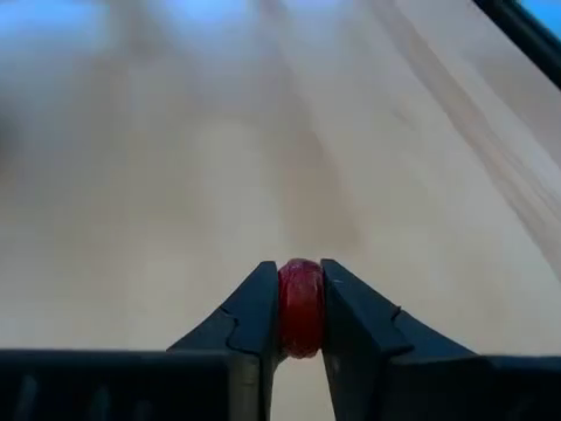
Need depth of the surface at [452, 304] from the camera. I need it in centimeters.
Approx. 20.6 cm
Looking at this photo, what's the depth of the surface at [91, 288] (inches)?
Approx. 8.6 in
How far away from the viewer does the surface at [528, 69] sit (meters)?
Approx. 0.301 m
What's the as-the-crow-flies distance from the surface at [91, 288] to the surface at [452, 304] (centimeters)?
Approx. 20.5 cm
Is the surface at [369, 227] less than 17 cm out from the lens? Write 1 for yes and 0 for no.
0
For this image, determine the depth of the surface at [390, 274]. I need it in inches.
Approx. 8.5 in
